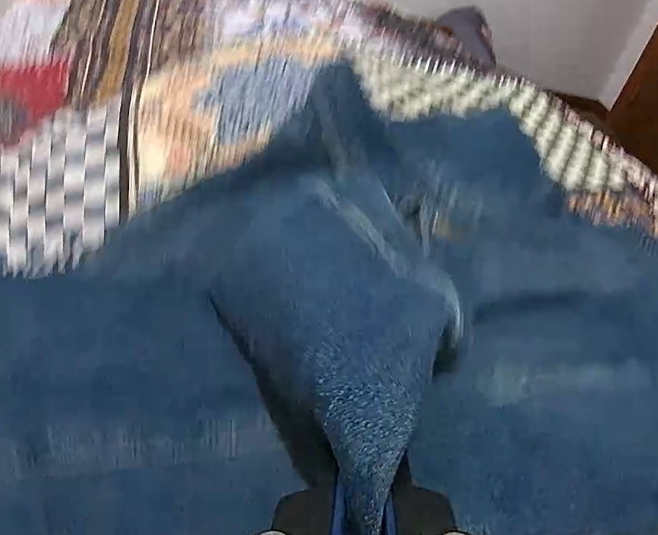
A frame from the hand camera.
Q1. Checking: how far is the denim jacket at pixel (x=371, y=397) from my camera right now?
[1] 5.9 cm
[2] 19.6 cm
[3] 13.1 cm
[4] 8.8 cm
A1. [3] 13.1 cm

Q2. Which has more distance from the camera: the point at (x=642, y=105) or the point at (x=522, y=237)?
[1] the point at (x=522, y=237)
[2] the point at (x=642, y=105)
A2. [2] the point at (x=642, y=105)

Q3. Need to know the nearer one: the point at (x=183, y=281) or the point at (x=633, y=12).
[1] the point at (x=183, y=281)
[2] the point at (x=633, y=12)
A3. [1] the point at (x=183, y=281)

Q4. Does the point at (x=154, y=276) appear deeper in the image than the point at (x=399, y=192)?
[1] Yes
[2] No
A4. [2] No

